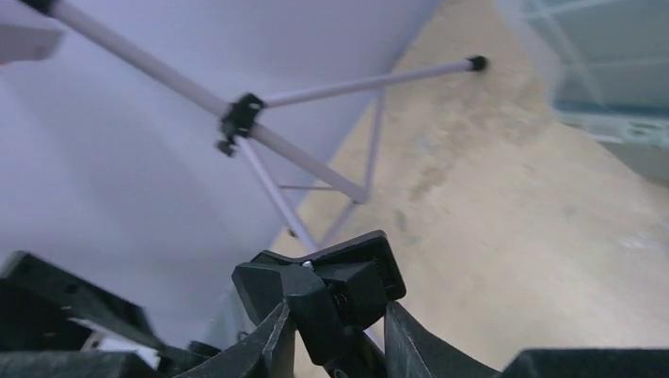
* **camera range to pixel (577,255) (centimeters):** 32.6
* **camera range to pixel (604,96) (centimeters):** 23.4
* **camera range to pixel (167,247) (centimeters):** 78.1
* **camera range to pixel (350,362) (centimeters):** 12.7
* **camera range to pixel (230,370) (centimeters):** 7.6
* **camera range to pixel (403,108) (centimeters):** 66.1
